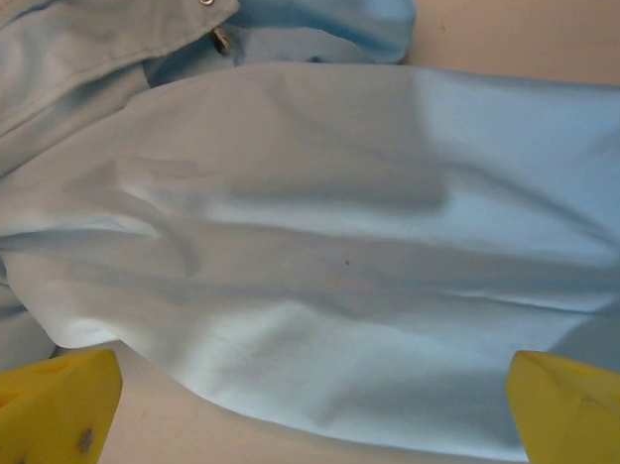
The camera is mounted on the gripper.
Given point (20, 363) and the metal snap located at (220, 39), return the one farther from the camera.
The metal snap located at (220, 39)
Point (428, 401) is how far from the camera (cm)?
Around 13.7 centimeters
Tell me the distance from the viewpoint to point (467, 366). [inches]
Around 5.5 inches
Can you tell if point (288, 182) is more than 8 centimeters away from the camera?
Yes
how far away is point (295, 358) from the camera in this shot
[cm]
Around 14.3 centimeters
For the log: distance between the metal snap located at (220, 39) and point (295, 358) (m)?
Around 0.232 meters
